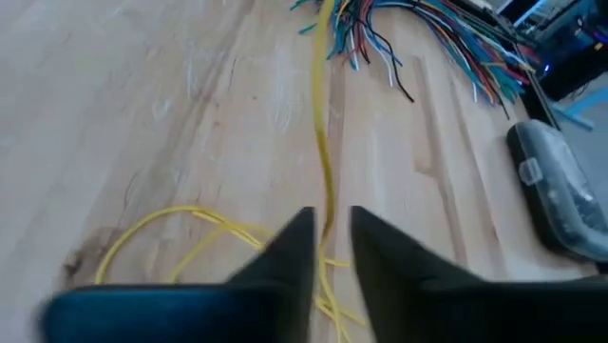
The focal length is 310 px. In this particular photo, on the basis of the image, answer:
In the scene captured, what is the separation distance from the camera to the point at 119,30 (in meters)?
0.216

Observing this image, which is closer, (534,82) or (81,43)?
(81,43)

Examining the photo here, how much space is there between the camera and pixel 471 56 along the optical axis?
42.4 cm

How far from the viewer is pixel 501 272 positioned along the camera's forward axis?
25.1 centimetres

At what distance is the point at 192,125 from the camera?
0.662 feet

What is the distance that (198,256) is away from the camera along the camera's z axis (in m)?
0.164

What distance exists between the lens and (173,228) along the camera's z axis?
0.544 ft

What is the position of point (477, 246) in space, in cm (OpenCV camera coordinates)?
(14.5, 6.4, 25.5)

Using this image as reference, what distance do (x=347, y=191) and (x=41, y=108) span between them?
0.193 m

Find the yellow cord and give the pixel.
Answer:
(322, 163)

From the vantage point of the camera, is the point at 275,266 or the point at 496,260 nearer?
the point at 275,266

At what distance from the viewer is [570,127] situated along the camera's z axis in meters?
2.445

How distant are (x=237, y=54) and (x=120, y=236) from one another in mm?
164

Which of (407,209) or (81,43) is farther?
(407,209)

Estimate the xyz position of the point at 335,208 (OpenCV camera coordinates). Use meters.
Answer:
(0.023, 0.027, 0.216)

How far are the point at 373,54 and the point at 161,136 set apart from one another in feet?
0.786

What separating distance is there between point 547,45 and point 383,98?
9.998ft

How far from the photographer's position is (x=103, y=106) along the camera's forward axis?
0.184 meters
